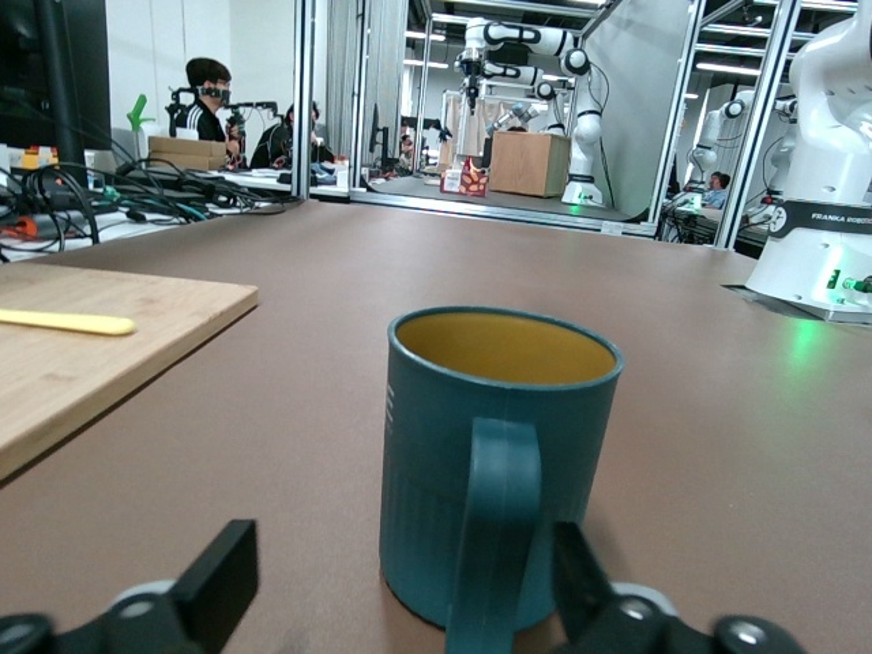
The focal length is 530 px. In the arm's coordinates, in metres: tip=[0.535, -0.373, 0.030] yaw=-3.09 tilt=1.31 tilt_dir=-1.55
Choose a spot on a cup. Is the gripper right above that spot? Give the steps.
Cup: pixel (499, 450)
Where the gripper would land: (399, 633)
Error right in the image ~ 0.022 m
Error up in the image ~ -0.014 m, after correcting for the viewing angle (in raw pixels, the point is above the landing spot)
Image right, in the arm's axes = (cos(yaw), sin(yaw)) = (cos(-3.09), sin(-3.09)) = (-0.999, -0.052)
Image up, in the arm's axes = (-sin(yaw), cos(yaw)) = (0.052, -0.999)
Move = error right * image right + error up * image up = 0.022 * (-0.999, -0.052) + (-0.014) * (0.052, -0.999) = (-0.023, 0.013) m
New position = tip + move = (0.535, -0.373) + (-0.023, 0.013) = (0.512, -0.360) m
Distance to move = sqrt((-0.023)**2 + 0.013**2) = 0.026 m
Lined up (within 0.02 m)? 0.026 >= 0.02, so no
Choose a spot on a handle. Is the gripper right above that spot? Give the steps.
Handle: pixel (492, 532)
Where the gripper would land: (399, 633)
Error right in the image ~ 0.022 m
Error up in the image ~ -0.025 m, after correcting for the viewing angle (in raw pixels, the point is above the landing spot)
Image right, in the arm's axes = (cos(yaw), sin(yaw)) = (cos(-3.09), sin(-3.09)) = (-0.999, -0.052)
Image up, in the arm's axes = (-sin(yaw), cos(yaw)) = (0.052, -0.999)
Move = error right * image right + error up * image up = 0.022 * (-0.999, -0.052) + (-0.025) * (0.052, -0.999) = (-0.023, 0.024) m
New position = tip + move = (0.535, -0.373) + (-0.023, 0.024) = (0.512, -0.349) m
Distance to move = sqrt((-0.023)**2 + 0.024**2) = 0.033 m
Lined up (within 0.02 m)? 0.033 >= 0.02, so no
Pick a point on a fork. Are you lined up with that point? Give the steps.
Fork: pixel (61, 320)
Where the gripper would land: (399, 633)
Error right in the image ~ -0.246 m
Error up in the image ~ 0.207 m
Image right, in the arm's axes = (cos(yaw), sin(yaw)) = (cos(-3.09), sin(-3.09)) = (-0.999, -0.052)
Image up, in the arm's axes = (-sin(yaw), cos(yaw)) = (0.052, -0.999)
Move = error right * image right + error up * image up = -0.246 * (-0.999, -0.052) + 0.207 * (0.052, -0.999) = (0.257, -0.194) m
New position = tip + move = (0.535, -0.373) + (0.257, -0.194) = (0.792, -0.567) m
Distance to move = sqrt(0.257**2 + (-0.194)**2) = 0.322 m
Lined up (within 0.02 m)? 0.322 >= 0.02, so no
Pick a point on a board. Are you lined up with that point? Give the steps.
Board: pixel (81, 354)
Where the gripper would land: (399, 633)
Error right in the image ~ -0.208 m
Error up in the image ~ 0.165 m
Image right, in the arm's axes = (cos(yaw), sin(yaw)) = (cos(-3.09), sin(-3.09)) = (-0.999, -0.052)
Image up, in the arm's axes = (-sin(yaw), cos(yaw)) = (0.052, -0.999)
Move = error right * image right + error up * image up = -0.208 * (-0.999, -0.052) + 0.165 * (0.052, -0.999) = (0.216, -0.154) m
New position = tip + move = (0.535, -0.373) + (0.216, -0.154) = (0.751, -0.527) m
Distance to move = sqrt(0.216**2 + (-0.154)**2) = 0.265 m
Lined up (within 0.02 m)? 0.265 >= 0.02, so no
